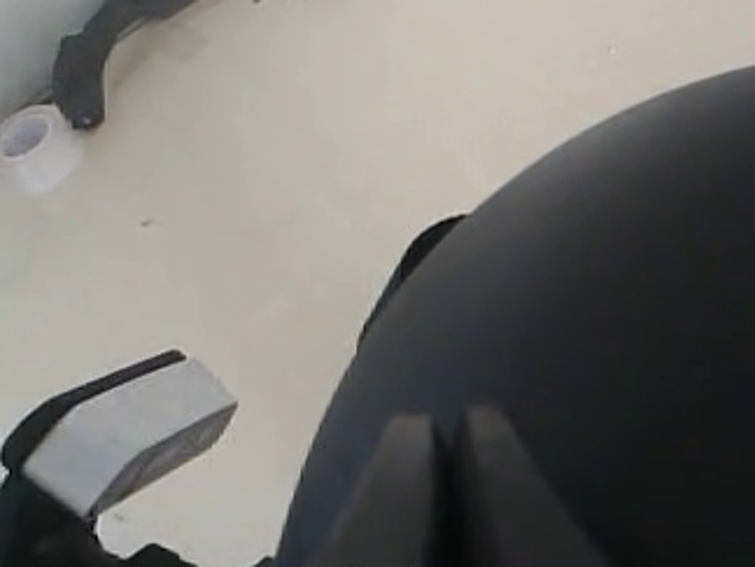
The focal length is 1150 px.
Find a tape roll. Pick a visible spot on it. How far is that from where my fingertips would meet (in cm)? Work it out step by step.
Where the fingertips would meet: at (450, 499), depth ≈ 12.0 cm
Tape roll: at (31, 148), depth ≈ 78.0 cm
Ahead = object depth - fingertip depth = 78.0 - 12.0 = 66.0 cm
Right of the fingertips ≈ -28.6 cm
Down from the fingertips ≈ -6.3 cm
Total distance = sqrt(ahead^2 + right^2 + down^2) = sqrt(66.0^2 + (-28.6)^2 + (-6.3)^2) = 72.2 cm
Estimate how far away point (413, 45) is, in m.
0.739
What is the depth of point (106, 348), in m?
0.664
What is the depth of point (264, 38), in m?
0.788
